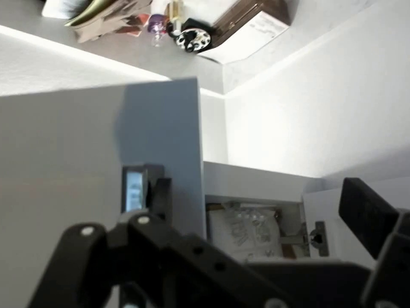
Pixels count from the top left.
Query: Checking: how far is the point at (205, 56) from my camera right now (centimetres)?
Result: 103.0 centimeters from the camera.
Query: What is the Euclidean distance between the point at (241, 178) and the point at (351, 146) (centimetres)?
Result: They're about 26.5 centimeters apart.
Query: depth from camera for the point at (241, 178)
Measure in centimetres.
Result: Maybe 58.8 centimeters.
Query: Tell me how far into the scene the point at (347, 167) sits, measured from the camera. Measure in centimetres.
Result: 67.8 centimeters from the camera.
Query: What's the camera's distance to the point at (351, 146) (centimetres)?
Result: Looks like 67.7 centimeters.
